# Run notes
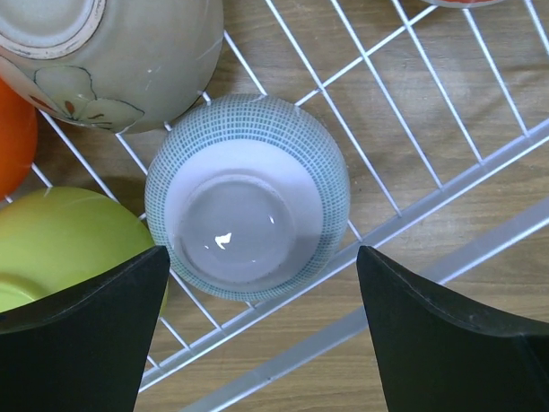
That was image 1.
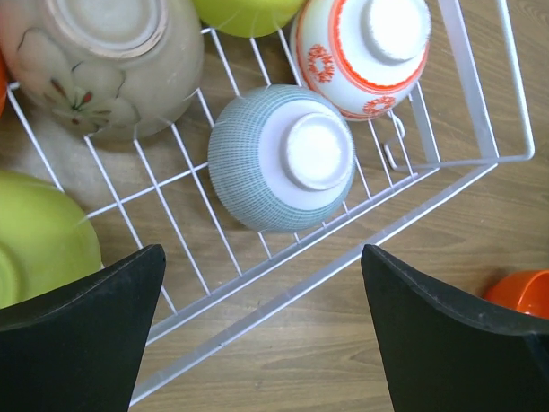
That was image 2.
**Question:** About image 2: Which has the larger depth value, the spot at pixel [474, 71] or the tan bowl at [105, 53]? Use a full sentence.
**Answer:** Of the pair the spot at pixel [474, 71] and the tan bowl at [105, 53], the one farther out is the spot at pixel [474, 71].

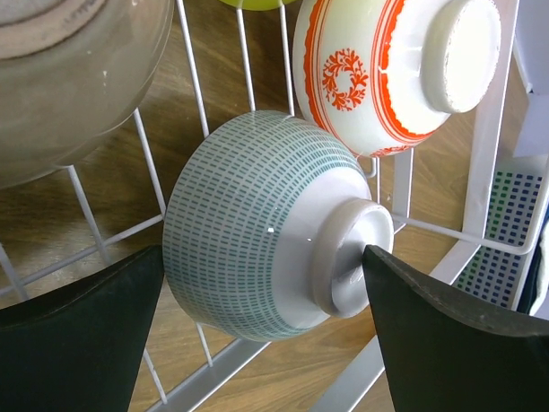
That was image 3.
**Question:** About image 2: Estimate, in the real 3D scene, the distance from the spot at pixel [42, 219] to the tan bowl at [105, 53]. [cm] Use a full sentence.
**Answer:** The segment joining the spot at pixel [42, 219] and the tan bowl at [105, 53] has a length of 8.8 centimetres.

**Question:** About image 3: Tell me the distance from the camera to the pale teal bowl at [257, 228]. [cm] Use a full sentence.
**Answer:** The distance between the lens and the pale teal bowl at [257, 228] is 12.3 centimetres.

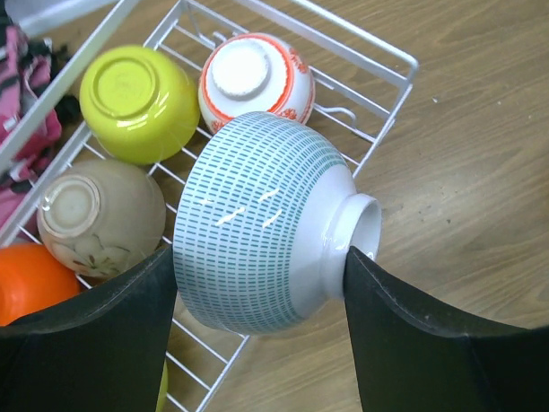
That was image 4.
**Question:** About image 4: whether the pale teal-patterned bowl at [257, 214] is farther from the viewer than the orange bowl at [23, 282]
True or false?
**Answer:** false

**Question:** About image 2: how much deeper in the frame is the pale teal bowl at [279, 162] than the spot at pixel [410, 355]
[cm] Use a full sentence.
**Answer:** Seen from the camera, the pale teal bowl at [279, 162] lies further off than the spot at pixel [410, 355] by about 11.6 centimetres.

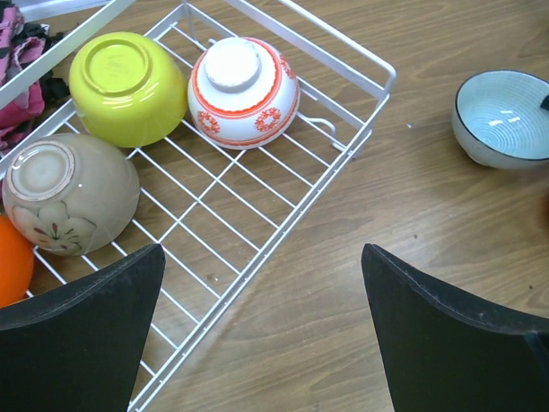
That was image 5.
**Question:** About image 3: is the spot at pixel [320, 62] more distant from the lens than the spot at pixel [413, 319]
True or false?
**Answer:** true

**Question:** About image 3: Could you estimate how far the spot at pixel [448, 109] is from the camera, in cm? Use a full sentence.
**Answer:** The scene depth at the spot at pixel [448, 109] is 16.0 centimetres.

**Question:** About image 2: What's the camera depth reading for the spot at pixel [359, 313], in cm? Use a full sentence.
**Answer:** The spot at pixel [359, 313] has a depth from the camera of 35.9 centimetres.

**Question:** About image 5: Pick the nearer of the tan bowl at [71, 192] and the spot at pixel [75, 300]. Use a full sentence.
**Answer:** From the camera's viewpoint, the closer of the tan bowl at [71, 192] and the spot at pixel [75, 300] is the spot at pixel [75, 300].

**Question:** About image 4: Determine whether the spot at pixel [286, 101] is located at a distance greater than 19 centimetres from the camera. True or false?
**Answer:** true

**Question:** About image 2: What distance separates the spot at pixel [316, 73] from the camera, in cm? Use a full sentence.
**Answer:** The distance between the lens and the spot at pixel [316, 73] is 25.8 centimetres.

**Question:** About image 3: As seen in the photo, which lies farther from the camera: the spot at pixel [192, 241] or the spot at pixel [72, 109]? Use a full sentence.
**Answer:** Ranking the spot at pixel [192, 241] and the spot at pixel [72, 109] by depth, the farther comes out as the spot at pixel [192, 241].

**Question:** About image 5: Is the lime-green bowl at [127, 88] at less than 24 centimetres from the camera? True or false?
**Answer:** false

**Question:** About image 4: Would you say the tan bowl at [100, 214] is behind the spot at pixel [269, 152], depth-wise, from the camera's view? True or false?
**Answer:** true

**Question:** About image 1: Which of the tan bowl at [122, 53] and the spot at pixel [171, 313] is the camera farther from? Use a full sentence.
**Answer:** Looking at the tan bowl at [122, 53] and the spot at pixel [171, 313], the one further back is the spot at pixel [171, 313].

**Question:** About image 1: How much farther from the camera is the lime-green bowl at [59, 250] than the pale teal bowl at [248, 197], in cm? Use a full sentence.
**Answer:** The additional distance from the camera to the lime-green bowl at [59, 250], beyond the pale teal bowl at [248, 197], is 2.5 centimetres.

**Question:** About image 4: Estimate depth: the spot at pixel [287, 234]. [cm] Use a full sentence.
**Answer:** Along the camera's viewing axis, the spot at pixel [287, 234] is 13.0 centimetres out.

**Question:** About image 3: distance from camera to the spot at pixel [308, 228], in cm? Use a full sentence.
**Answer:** Seen from the camera, the spot at pixel [308, 228] lies at a depth of 12.6 centimetres.

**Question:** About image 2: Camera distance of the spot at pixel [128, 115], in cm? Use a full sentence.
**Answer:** Measured from the camera, the spot at pixel [128, 115] is 19.3 centimetres away.

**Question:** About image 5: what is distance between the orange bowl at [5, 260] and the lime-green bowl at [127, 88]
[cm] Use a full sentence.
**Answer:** The distance from the orange bowl at [5, 260] to the lime-green bowl at [127, 88] is 17.5 centimetres.

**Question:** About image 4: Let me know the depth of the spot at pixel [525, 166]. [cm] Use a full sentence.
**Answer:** The estimated depth of the spot at pixel [525, 166] from the camera is 34.9 centimetres.

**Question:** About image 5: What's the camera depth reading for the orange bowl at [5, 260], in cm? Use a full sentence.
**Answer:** In camera coordinates, the orange bowl at [5, 260] has a depth of 28.6 centimetres.

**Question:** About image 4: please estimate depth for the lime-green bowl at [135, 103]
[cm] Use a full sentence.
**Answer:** The camera sees the lime-green bowl at [135, 103] at a depth of 30.4 centimetres.

